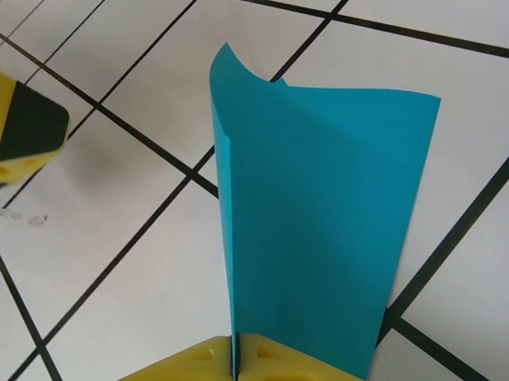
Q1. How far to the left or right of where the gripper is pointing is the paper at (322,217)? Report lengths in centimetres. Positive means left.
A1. -3.0

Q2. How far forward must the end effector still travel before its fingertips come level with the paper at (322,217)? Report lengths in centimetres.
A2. 4.8

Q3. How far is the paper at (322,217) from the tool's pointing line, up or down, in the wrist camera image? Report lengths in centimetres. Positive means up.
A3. 1.6

